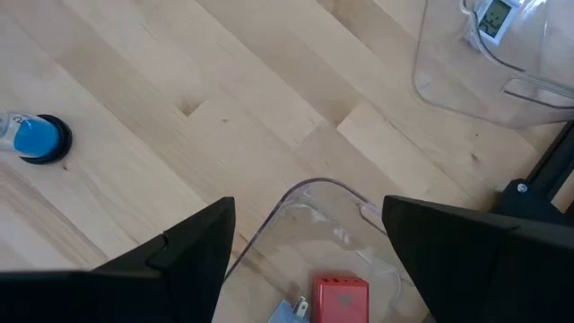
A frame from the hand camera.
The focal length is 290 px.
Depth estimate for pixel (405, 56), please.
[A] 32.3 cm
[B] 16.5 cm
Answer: A
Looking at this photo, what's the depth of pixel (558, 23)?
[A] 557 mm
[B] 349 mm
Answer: B
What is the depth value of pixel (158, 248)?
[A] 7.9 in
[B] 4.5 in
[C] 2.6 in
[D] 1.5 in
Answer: C
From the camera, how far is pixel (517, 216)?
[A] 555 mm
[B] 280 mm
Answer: B
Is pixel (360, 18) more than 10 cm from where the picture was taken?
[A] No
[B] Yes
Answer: B
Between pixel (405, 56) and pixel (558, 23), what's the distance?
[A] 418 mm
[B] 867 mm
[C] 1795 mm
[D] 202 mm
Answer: D
